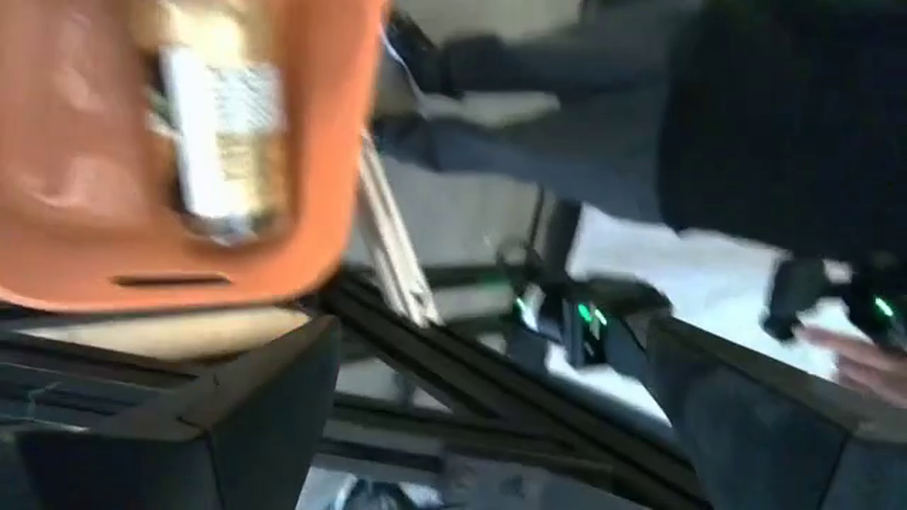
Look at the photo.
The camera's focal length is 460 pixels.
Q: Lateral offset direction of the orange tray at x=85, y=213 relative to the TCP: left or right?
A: Left.
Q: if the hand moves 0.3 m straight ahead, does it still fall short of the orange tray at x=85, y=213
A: No.
